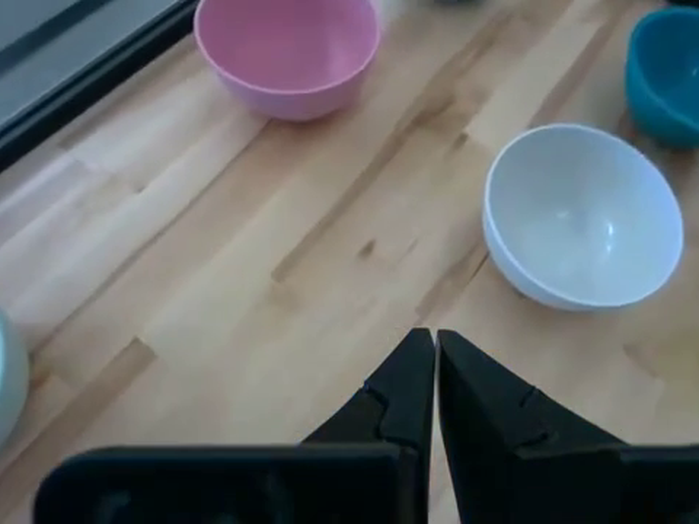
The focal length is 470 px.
| the spot at <565, 492> distance to camera | 1.7 inches. |
| the spot at <567, 141> distance to camera | 14.3 inches. |
| dist the spot at <82, 109> to the spot at <567, 141> | 16.4 inches. |
| depth reading for the spot at <386, 195> | 16.3 inches. |
| how much farther the spot at <82, 109> is than the spot at <663, 371> | 3.1 inches. |
| the spot at <147, 380> camera depth | 13.8 inches. |
